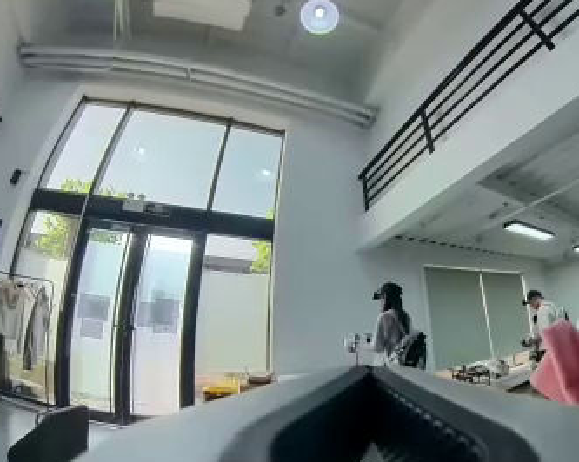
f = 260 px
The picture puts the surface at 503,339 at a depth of 11.9 feet.
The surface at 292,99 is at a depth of 13.1 feet.
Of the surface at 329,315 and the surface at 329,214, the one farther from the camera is the surface at 329,214.
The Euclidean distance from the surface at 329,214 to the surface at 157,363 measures 9.5 feet.
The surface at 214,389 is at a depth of 8.7 feet.
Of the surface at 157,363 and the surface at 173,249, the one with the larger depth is the surface at 173,249.
